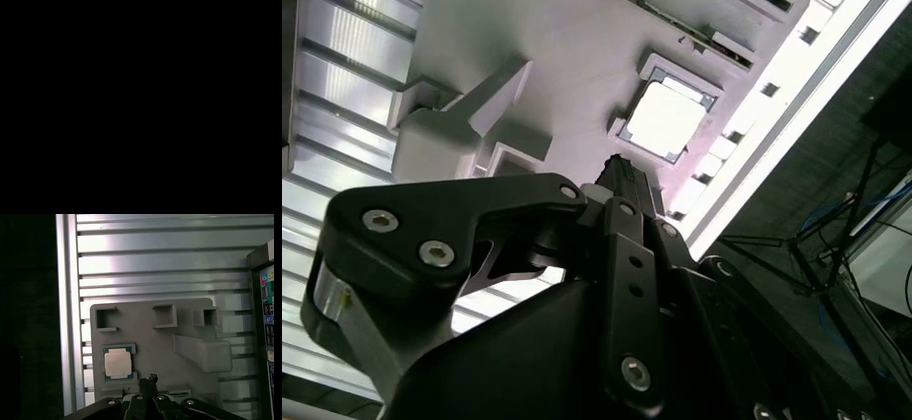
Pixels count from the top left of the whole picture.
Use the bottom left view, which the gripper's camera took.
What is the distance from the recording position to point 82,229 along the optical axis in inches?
12.06

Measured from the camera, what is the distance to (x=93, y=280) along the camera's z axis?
0.305 metres

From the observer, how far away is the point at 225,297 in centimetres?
31.0

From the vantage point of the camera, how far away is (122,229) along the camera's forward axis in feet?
1.012

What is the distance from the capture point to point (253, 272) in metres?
0.294

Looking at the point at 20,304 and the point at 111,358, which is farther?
the point at 20,304

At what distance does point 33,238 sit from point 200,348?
4.416 feet

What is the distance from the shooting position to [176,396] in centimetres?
27.3

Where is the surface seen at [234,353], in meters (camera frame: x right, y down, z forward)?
(0.180, 0.062, 0.309)

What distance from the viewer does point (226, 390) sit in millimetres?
305

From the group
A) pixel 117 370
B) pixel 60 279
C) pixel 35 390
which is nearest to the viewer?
pixel 117 370

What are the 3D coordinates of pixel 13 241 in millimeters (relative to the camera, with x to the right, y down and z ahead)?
(-825, -518, 1122)

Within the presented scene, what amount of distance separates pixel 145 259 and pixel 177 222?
9.2cm

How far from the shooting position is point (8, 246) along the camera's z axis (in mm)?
1121

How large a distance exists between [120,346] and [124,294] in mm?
93

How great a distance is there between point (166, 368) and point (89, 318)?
16.3 cm

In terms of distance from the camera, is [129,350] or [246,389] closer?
[129,350]
